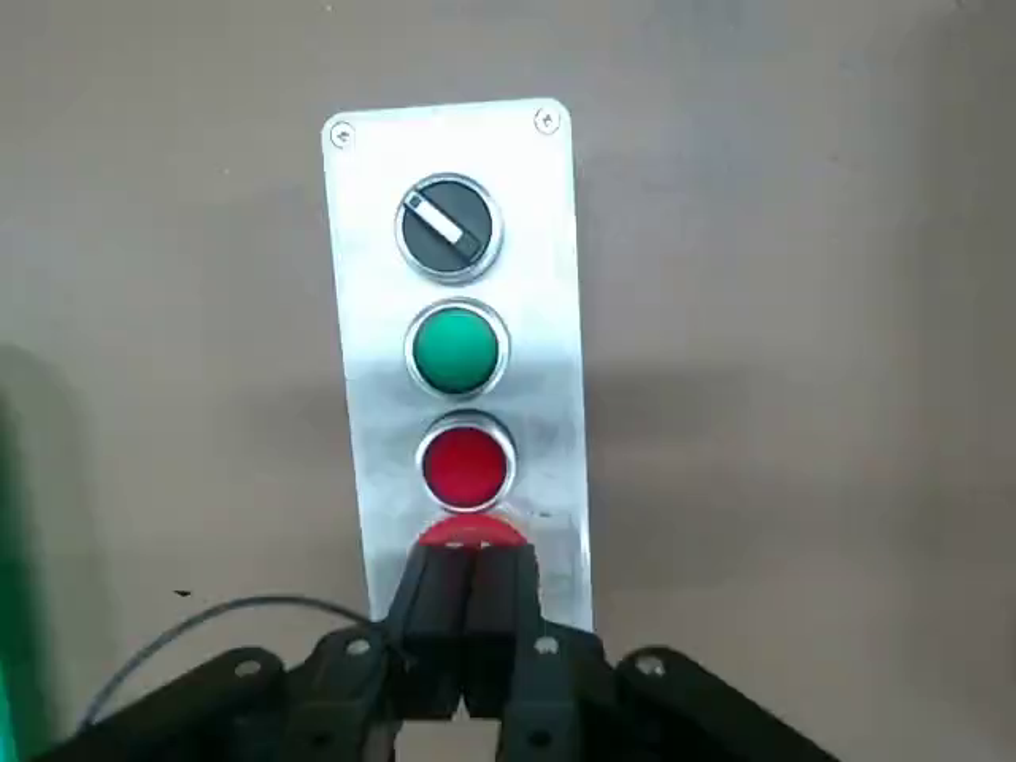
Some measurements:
**The black rotary knob at <445, 226> is how far from the camera in centimeters?**
I'd estimate 16.4cm.

**What does the green button at <454, 348> measure across in centimeters?**
The green button at <454, 348>: about 2.4cm.

**Along the viewing direction, how far away is the green button at <454, 348> in centimeters?**
17.2cm.

**Find the distance between the white button box at <542, 364> and the camera. (in centimeters)**
Approximately 18.1cm.

**Find the distance between the red emergency stop button at <470, 532> and the camera. (in centimeters)**
Approximately 17.4cm.

